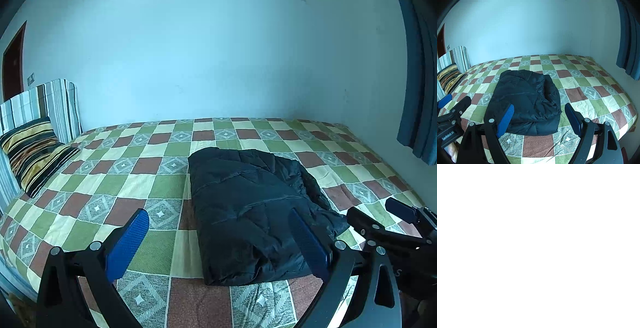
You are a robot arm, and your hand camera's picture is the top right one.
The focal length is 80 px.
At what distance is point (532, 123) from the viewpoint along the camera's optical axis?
21.2cm

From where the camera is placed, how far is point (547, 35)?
0.764 meters

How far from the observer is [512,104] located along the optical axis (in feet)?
0.737

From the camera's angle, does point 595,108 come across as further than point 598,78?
No

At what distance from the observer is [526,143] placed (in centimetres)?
19.6

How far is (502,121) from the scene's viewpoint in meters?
0.072

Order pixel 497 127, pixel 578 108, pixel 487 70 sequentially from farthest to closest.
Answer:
1. pixel 487 70
2. pixel 578 108
3. pixel 497 127

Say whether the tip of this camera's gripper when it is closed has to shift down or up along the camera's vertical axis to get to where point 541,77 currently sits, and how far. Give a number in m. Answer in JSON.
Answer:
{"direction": "up", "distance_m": 0.069}

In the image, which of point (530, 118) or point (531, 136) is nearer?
point (530, 118)

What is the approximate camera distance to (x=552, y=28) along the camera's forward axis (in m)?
0.708

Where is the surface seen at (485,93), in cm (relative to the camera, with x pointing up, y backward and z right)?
(-6.2, -41.2, -34.8)

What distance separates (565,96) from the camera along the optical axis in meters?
0.369

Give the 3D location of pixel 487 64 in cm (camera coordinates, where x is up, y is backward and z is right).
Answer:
(25.0, -79.8, -66.6)

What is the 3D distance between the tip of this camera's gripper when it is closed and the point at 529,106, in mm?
105

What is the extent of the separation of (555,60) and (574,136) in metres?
0.676

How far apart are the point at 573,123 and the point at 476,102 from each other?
49.9cm

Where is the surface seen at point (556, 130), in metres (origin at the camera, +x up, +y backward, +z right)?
(-0.155, -0.224, 0.058)

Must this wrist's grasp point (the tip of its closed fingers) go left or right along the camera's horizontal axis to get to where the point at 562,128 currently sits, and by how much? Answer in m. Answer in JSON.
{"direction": "right", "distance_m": 0.084}

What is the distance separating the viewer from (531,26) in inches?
27.23

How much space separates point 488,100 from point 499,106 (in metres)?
0.225

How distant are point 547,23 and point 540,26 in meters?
0.089

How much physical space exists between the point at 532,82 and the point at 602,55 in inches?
34.95

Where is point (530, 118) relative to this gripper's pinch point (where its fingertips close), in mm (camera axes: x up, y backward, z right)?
(-55, -67, -25)

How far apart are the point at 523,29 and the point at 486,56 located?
2.106 ft

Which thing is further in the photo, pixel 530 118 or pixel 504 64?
pixel 504 64

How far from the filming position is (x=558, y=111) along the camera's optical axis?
8.22 inches

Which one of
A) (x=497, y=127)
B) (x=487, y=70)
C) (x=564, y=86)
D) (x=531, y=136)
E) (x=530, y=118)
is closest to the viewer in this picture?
(x=497, y=127)
